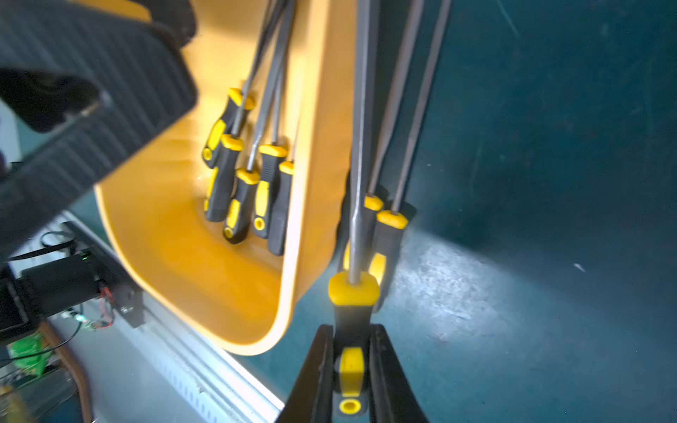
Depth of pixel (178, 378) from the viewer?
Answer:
About 293 millimeters.
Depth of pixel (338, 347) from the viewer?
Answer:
About 84 millimeters.
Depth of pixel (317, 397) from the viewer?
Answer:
About 64 millimeters.
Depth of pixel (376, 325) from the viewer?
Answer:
About 87 millimeters.
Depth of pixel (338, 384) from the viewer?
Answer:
About 83 millimeters.
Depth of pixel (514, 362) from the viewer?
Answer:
About 129 millimeters.
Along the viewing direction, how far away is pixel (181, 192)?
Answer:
About 192 millimeters.
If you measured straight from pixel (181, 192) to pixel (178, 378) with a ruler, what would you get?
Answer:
About 242 millimeters.
